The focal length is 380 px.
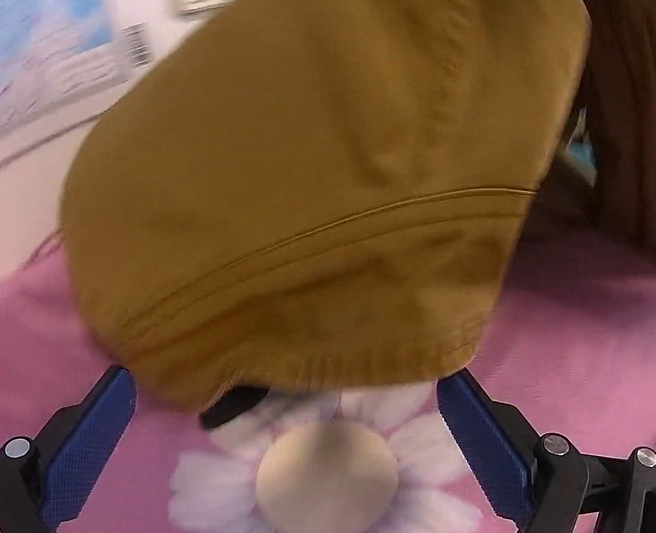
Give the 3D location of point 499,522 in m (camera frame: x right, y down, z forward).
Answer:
(0.075, 0.106, 0.119)

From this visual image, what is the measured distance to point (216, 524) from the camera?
13.1 cm

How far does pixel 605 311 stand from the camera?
7.52 inches

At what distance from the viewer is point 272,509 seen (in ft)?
0.45

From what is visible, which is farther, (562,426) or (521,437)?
(562,426)

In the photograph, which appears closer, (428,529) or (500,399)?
(428,529)

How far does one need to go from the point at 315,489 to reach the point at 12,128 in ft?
0.83

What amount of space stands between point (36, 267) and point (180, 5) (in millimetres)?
195

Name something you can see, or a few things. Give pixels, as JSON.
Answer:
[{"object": "mustard-brown garment", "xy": [316, 185]}, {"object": "pink flowered cloth", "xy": [622, 357]}]

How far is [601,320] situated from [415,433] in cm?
13.9

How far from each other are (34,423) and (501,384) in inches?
11.69

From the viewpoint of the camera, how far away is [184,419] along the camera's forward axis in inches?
6.81

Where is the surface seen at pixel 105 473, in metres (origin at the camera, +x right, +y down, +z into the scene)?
(-0.110, 0.107, 0.147)

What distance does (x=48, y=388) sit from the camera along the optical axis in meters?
0.20

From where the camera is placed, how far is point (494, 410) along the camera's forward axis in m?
0.09

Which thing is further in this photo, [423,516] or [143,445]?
[143,445]

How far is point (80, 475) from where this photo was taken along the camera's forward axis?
0.218 feet

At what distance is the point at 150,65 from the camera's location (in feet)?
0.65
